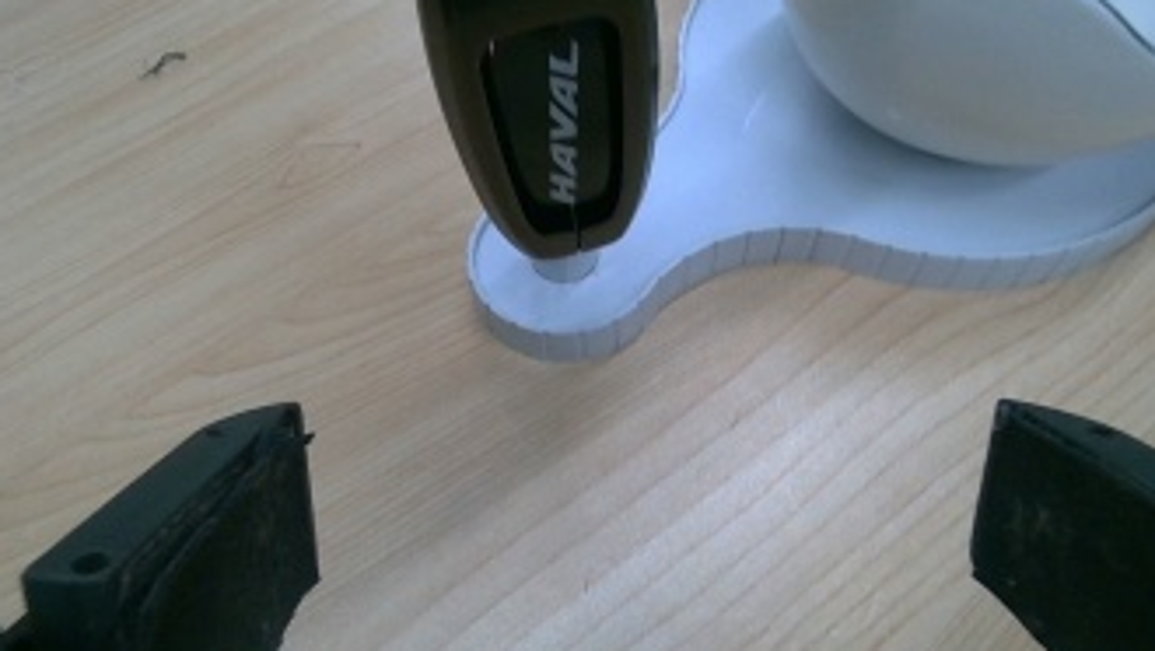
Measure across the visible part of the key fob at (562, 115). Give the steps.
Actual size ≈ 4.0 cm
Opposite edges: (446, 115), (656, 115)
Size in pixels = 656 - 446 = 210 px
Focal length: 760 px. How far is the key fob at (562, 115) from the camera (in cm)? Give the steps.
Depth = focal length * actual size / size in pixels = 760 * 4.0 / 210 = 14.5 cm
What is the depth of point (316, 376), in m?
0.228
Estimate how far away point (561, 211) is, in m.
0.158
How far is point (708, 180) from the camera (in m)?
0.239
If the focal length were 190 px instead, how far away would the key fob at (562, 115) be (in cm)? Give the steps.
Depth = focal length * actual size / size in pixels = 190 * 4.0 / 210 = 3.6 cm
